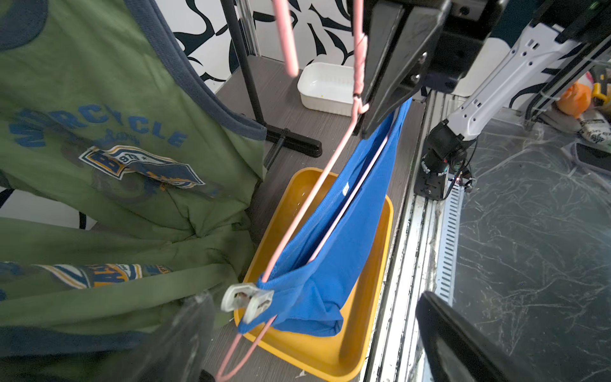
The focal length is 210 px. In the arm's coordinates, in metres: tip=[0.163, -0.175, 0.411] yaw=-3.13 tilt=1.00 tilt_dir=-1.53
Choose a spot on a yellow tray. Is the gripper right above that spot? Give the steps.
Yellow tray: at (332, 357)
Where the gripper would land: (321, 313)
Error right in the picture ≈ 0.017 m
Error up in the picture ≈ -0.067 m
Picture right, in the arm's axes = (cos(yaw), sin(yaw)) = (cos(-3.13), sin(-3.13)) = (-1.000, -0.012)
Picture up, in the arm's axes = (-sin(yaw), cos(yaw)) = (0.012, -1.000)
Move = error right × picture right + error up × picture up = 0.017 × (-1.000, -0.012) + (-0.067) × (0.012, -1.000) = (-0.018, 0.067) m
Goal = tip + move = (0.163, -0.175) + (-0.018, 0.067) = (0.145, -0.108) m
Length of the move = √((-0.018)² + 0.067²) = 0.069 m
Lined up (within 0.02 m)? 0.069 ≥ 0.02, so no
